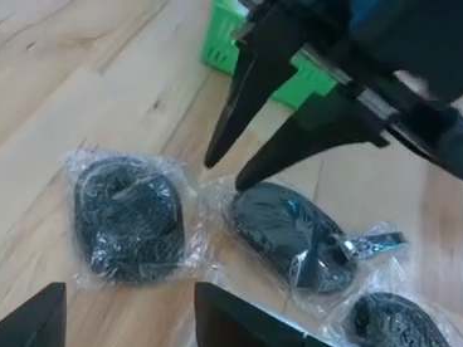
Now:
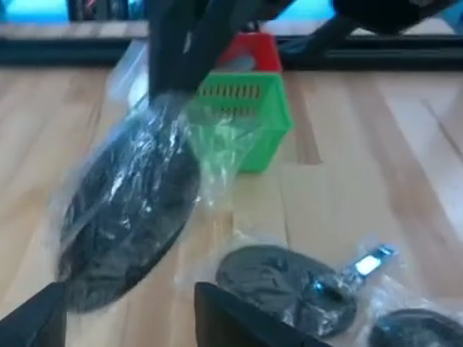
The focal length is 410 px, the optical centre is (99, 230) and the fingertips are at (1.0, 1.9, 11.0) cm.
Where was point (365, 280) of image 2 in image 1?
[375, 255]
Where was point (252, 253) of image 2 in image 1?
[276, 191]
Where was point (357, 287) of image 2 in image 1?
[366, 257]
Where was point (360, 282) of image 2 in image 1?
[371, 253]
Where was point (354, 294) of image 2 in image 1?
[359, 262]
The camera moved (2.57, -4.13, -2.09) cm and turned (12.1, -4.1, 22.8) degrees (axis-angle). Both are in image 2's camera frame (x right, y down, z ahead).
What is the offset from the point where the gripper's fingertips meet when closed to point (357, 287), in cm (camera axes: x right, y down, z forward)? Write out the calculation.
Same point in image 1: (366, 257)
Lens distortion: small
With the camera's turn undone = (366, 257) rotated by (-12.1, 4.1, -22.8) degrees = (418, 227)
Shift in x = 418 - 357 = 61 px
Pixels from centre = 418 - 99 = 319 px
Depth = (focal length * move right - pixels from centre * move ahead) / shift = (410 * 2.57 - 319 * (-2.09)) / 61 = (1053.7 - (-666.71)) / 61 = 1720.41 / 61 = 28.2 cm
Right of the camera: about 18.0 cm
Down from the camera: about 4.0 cm
From the fingertips = (right, down, depth) - fingertips = (18.0, 4.0, 28.2) - (1.0, 1.9, 11.0) = (17.0, 2.1, 17.2) cm
Would closing now pinch that exact spot? no
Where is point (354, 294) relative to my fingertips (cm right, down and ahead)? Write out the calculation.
Same point in image 1: (359, 262)
Lens distortion: small
With the camera's turn undone = (359, 262) rotated by (-12.1, 4.1, -22.8) degrees = (414, 235)
Shift in x = 414 - 354 = 60 px
Pixels from centre = 414 - 99 = 315 px
Depth = (focal length * move right - pixels from centre * move ahead) / shift = (410 * 2.57 - 315 * (-2.09)) / 60 = (1053.7 - (-658.35)) / 60 = 1712.05 / 60 = 28.5 cm
Right of the camera: about 17.9 cm
Down from the camera: about 4.5 cm
From the fingertips = (right, down, depth) - fingertips = (17.9, 4.5, 28.5) - (1.0, 1.9, 11.0) = (16.9, 2.6, 17.5) cm
Would closing now pinch that exact spot? no
